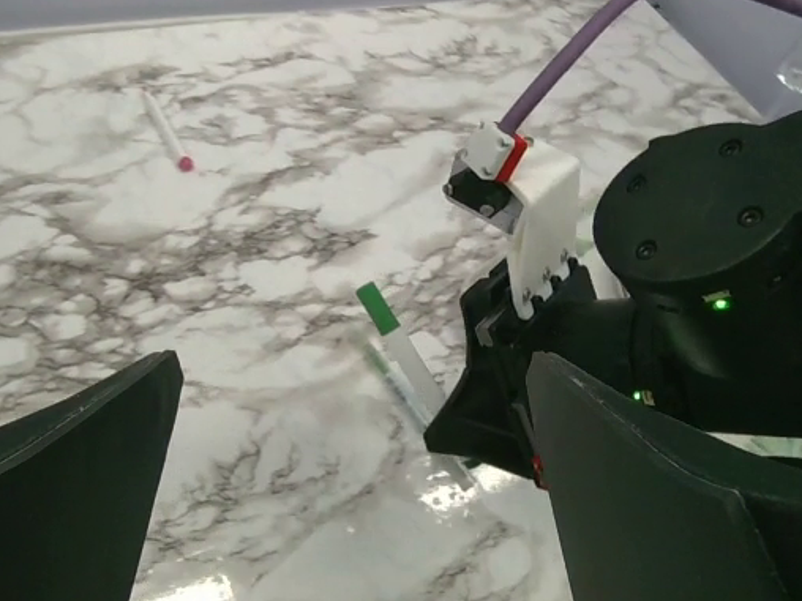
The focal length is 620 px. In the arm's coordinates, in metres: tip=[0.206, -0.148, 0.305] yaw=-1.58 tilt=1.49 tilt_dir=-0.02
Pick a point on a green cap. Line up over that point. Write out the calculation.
Green cap: at (381, 316)
Going straight down, the gripper lands at: (285, 585)
Gap right in the image ≈ 0.036 m
Gap up in the image ≈ 0.118 m
Image right, in the arm's axes = (cos(yaw), sin(yaw)) = (cos(-1.58), sin(-1.58)) = (-0.009, -1.000)
Image up, in the arm's axes = (-sin(yaw), cos(yaw)) = (1.000, -0.009)
Move = gap right * image right + gap up * image up = 0.036 * (-0.009, -1.000) + 0.118 * (1.000, -0.009) = (0.118, -0.037) m
New position = tip + move = (0.206, -0.148) + (0.118, -0.037) = (0.324, -0.185) m
Length of the move = sqrt(0.118^2 + (-0.037)^2) = 0.124 m
Lined up before the move (within 0.02 m)? 0.124 >= 0.02, so no
